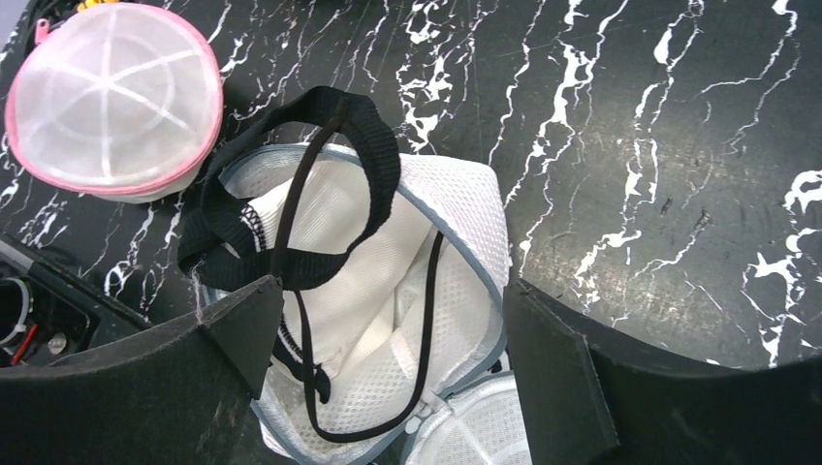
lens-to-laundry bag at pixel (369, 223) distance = 174 millimetres
